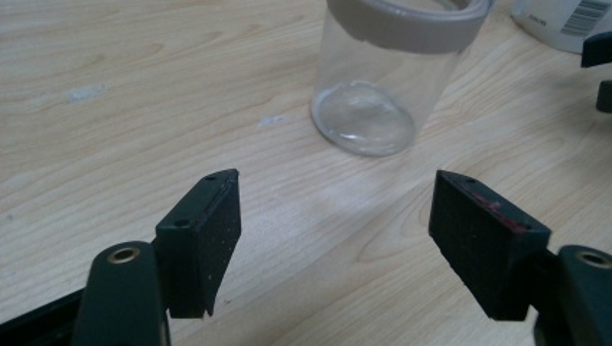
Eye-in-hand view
By my estimate, the point at (110, 159) is 18.0 cm from the camera.
Between the point at (315, 263) and the point at (51, 16), the greater distance from the camera belongs to the point at (51, 16).
Relative to the camera, the point at (150, 68) sits at a depth of 23.1 cm.
From where the picture was taken, the point at (15, 261) is about 14.2 cm away.
The distance from the camera to the point at (578, 154) comes out to 23.1 cm.
